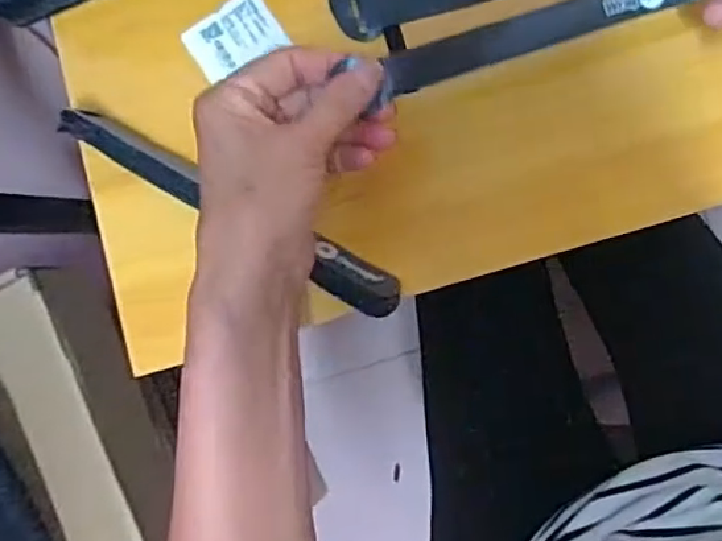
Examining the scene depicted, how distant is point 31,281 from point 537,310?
0.373 metres

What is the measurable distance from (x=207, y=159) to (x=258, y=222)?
0.038m

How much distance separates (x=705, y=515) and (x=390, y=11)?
1.048 ft

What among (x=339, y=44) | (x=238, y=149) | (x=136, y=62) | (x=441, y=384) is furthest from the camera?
(x=136, y=62)

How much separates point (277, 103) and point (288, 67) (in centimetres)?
1.7

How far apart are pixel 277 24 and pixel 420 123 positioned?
9.6cm

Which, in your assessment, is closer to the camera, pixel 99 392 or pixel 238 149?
pixel 238 149

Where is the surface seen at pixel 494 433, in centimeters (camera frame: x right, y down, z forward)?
(9.5, 11.2, 52.1)

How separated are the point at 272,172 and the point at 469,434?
276 mm

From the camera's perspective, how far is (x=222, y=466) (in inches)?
12.69

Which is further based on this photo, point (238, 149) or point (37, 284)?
point (37, 284)

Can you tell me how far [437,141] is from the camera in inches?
17.01

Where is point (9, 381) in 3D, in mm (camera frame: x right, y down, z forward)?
(-247, 76, 631)

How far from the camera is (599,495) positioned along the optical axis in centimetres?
44.5

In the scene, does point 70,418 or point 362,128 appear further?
point 70,418

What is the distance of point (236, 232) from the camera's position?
0.307 metres

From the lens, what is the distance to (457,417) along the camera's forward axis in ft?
1.700

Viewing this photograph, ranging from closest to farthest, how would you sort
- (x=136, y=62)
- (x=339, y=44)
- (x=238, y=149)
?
1. (x=238, y=149)
2. (x=339, y=44)
3. (x=136, y=62)

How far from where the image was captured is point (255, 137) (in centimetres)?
32.2

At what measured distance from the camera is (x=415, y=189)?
43.2 cm

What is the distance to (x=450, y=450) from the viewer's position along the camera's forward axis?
1.697 feet

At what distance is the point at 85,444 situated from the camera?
0.619 meters

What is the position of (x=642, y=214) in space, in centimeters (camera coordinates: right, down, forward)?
(16.0, -3.1, 39.6)
